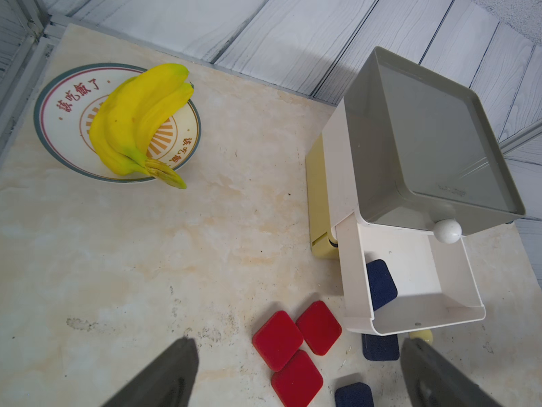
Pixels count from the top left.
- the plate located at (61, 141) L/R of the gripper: Left
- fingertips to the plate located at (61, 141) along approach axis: 24.9 cm
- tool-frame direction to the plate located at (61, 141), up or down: Up
